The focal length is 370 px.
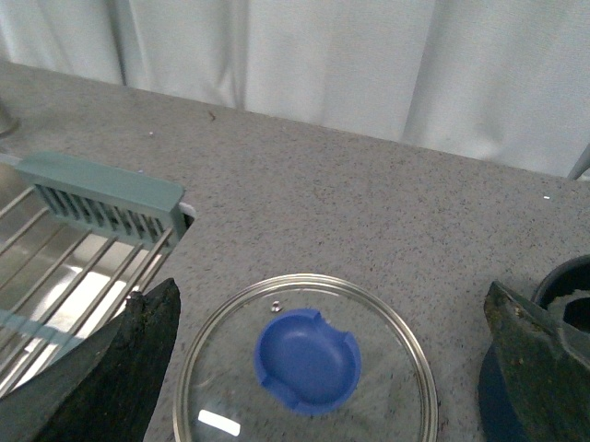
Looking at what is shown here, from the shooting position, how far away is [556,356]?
0.245ft

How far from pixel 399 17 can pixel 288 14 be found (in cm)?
11.4

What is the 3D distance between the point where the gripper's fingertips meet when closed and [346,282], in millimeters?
198

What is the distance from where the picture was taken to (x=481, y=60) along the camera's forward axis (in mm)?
361

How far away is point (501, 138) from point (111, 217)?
444 millimetres

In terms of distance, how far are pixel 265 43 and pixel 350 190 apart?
19.3cm

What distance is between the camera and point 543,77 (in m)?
0.341

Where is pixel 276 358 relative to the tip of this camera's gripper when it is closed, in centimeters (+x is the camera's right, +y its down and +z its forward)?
(-2.1, 5.7, 10.8)

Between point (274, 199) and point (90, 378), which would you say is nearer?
point (90, 378)

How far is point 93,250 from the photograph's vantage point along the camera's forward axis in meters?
0.405

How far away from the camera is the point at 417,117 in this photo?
0.425 meters

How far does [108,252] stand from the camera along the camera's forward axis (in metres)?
0.402

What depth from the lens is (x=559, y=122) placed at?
366mm

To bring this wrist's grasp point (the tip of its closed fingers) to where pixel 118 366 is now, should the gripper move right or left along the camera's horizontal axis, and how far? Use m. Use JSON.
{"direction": "left", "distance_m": 0.044}

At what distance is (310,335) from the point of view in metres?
0.217

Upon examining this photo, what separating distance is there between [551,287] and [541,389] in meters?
0.159

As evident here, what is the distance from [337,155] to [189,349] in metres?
0.266

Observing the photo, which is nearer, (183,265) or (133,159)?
(183,265)

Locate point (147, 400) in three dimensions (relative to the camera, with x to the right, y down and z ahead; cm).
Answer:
(-3.4, 4.0, 8.3)

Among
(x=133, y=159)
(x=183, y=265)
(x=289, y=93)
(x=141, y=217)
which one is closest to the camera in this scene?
(x=183, y=265)

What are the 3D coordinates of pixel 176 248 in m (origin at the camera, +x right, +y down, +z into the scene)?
(-0.106, 0.019, 0.329)

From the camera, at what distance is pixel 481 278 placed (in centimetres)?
31.1

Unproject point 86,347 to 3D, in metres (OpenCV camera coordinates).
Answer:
(-0.041, 0.024, 0.071)

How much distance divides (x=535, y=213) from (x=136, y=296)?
1.299ft

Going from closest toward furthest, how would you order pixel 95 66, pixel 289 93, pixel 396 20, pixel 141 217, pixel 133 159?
pixel 396 20, pixel 141 217, pixel 133 159, pixel 289 93, pixel 95 66

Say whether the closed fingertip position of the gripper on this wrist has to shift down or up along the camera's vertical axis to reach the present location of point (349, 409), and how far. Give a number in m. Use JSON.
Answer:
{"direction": "down", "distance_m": 0.100}

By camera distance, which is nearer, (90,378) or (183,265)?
(90,378)
